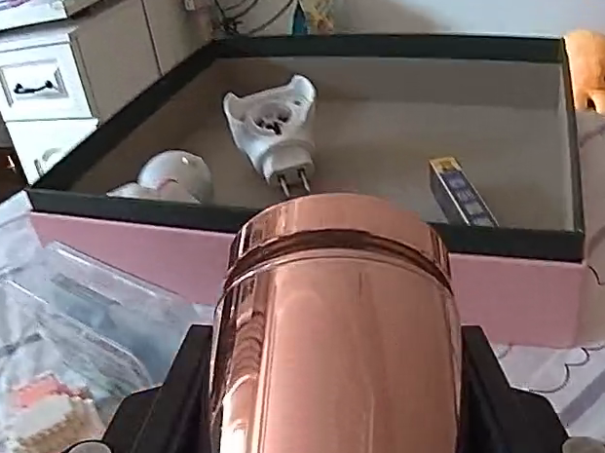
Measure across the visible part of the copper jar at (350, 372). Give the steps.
Actual size ≈ 4.2 cm
Edges: (211, 381), (461, 365)
Apparent size = √((461 − 211)² + (381 − 365)²) = 251 px
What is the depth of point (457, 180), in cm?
31.9
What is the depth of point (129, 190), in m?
0.288
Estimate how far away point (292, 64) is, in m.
0.472
